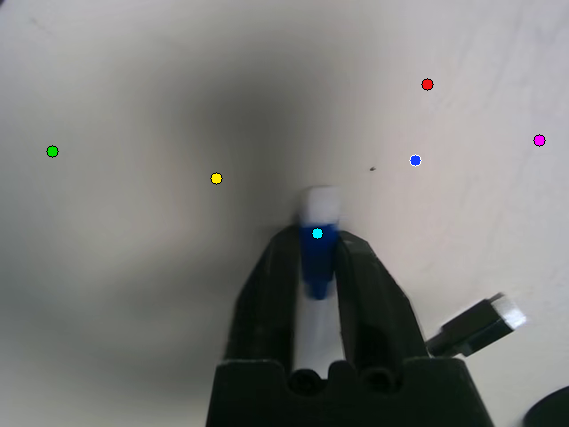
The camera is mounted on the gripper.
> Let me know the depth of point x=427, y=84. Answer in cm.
9.4
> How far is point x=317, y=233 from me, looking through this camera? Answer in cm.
11.4
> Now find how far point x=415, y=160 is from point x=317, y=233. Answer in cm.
3.7
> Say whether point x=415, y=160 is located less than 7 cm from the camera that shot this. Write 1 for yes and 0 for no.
0
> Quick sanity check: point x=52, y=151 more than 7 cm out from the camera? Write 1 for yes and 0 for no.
1
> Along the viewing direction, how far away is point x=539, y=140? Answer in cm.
10.6
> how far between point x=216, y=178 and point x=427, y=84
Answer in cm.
6.4
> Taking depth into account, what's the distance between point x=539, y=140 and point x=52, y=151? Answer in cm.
14.1
